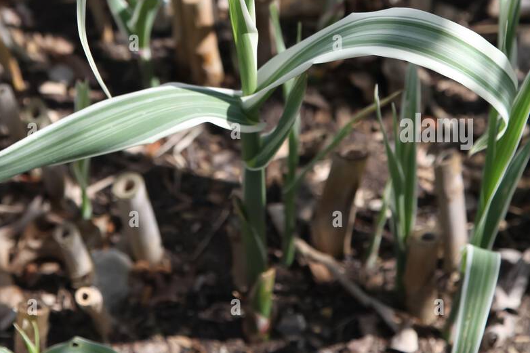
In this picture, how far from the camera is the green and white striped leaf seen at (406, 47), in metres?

roughly 0.96 m

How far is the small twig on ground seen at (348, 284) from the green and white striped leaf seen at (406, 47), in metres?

roughly 0.34 m

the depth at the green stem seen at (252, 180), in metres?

roughly 1.12 m

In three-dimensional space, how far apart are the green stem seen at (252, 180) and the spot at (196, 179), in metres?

roughly 0.21 m

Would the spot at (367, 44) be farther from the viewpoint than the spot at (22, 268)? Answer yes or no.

no

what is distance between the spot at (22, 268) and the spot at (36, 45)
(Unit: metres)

roughly 0.24 m

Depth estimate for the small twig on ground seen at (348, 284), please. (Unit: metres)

roughly 1.23 m

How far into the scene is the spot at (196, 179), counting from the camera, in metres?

roughly 1.32 m

